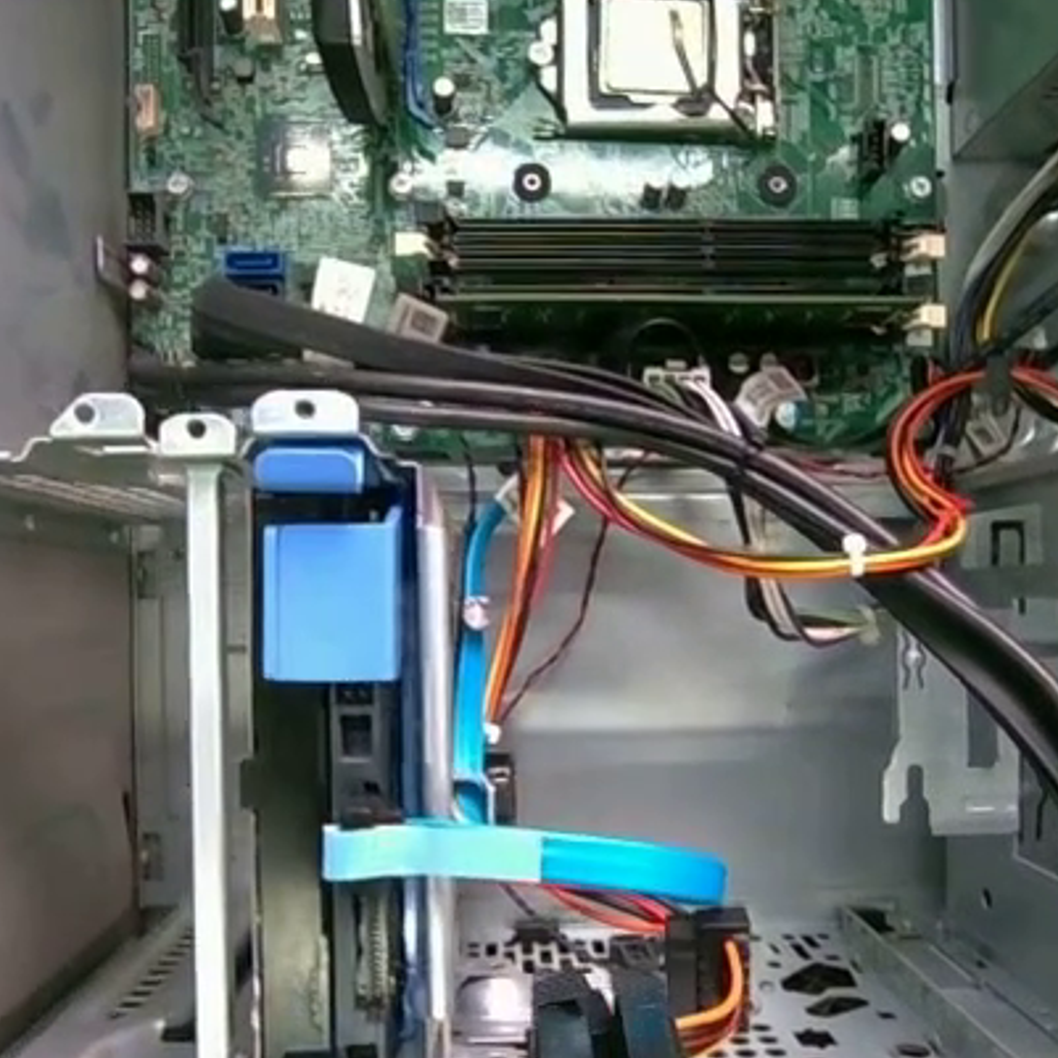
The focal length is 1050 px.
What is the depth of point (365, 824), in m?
0.17
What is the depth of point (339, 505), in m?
0.18
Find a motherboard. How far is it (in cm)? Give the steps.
Pixel: (634, 170)
Opposite edges: (130, 204), (940, 204)
Size in the image = 940 - 130 = 810 px
True size ≈ 24.1 cm
Distance from the camera = focal length · true size / size in the image = 1050 · 24.1 / 810 = 31.2 cm
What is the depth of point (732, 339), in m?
0.31
